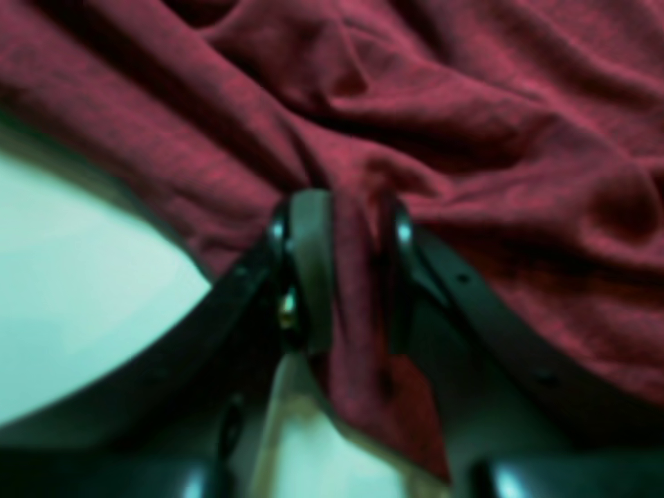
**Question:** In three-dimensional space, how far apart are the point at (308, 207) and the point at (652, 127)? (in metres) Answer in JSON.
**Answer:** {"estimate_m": 0.117}

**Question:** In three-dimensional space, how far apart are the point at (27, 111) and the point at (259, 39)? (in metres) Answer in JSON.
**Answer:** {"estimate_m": 0.073}

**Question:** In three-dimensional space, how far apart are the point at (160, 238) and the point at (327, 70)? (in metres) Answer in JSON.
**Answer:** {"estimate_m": 0.079}

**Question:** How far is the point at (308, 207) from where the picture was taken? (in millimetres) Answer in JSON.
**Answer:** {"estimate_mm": 100}

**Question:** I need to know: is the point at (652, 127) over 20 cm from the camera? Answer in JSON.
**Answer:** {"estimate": false}

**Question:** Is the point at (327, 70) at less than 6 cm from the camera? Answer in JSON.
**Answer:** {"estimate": false}

